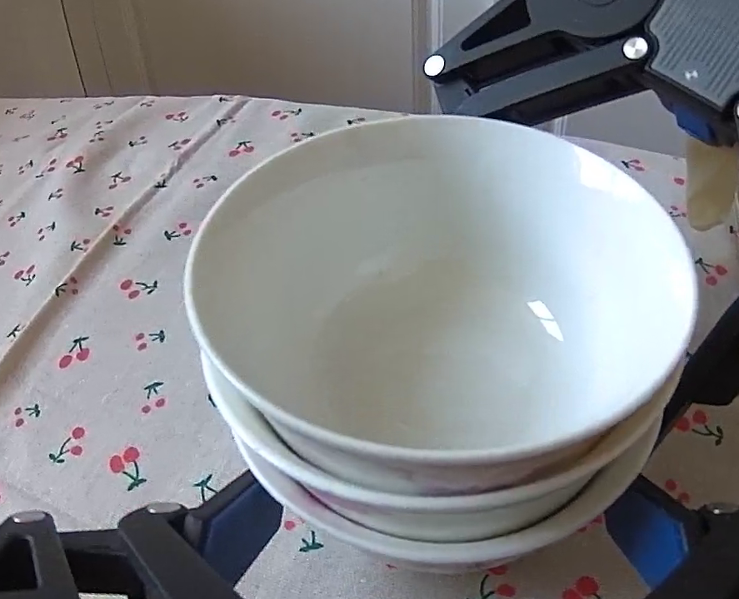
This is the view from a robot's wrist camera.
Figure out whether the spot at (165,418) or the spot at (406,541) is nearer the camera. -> The spot at (406,541).
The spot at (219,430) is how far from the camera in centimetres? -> 20.9 cm.
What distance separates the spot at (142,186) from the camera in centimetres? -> 32.2 cm.
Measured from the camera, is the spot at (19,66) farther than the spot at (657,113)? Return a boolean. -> True
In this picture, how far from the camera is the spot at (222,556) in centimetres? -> 10.5 cm.
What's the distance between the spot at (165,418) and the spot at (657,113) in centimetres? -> 64.5 cm.
